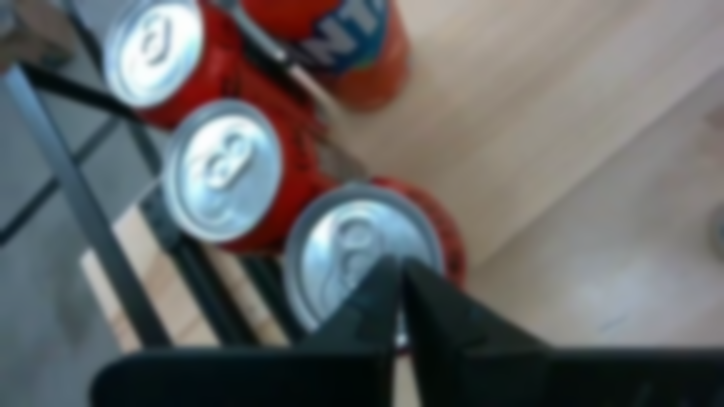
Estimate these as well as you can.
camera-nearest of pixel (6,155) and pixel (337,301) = pixel (337,301)
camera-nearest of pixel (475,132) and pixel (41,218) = pixel (475,132)
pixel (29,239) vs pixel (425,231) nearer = pixel (425,231)
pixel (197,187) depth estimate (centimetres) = 14.1
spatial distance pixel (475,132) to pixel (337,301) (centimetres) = 15.8
